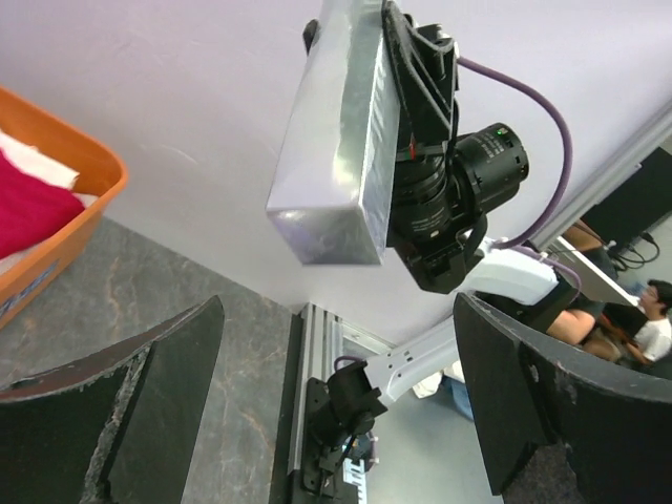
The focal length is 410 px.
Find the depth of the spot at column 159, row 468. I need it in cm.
9.8 cm.
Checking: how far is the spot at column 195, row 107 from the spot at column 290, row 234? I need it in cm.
62.9 cm.
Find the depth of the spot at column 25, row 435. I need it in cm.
5.7 cm.
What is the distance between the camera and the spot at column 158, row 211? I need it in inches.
30.9 in.
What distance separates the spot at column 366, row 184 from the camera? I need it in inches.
5.9 in.
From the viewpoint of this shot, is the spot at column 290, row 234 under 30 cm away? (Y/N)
Y.
